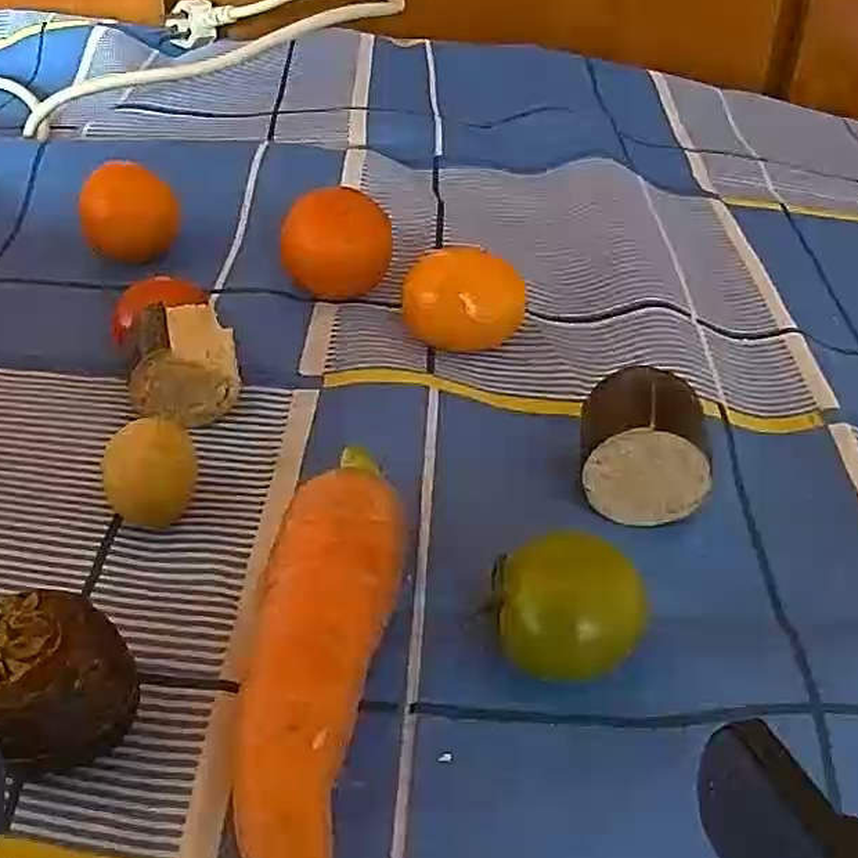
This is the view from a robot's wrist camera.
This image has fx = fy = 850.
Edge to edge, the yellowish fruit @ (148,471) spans 24 mm.
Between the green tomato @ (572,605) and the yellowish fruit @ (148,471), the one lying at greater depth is the yellowish fruit.
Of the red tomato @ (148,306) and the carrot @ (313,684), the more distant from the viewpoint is the red tomato.
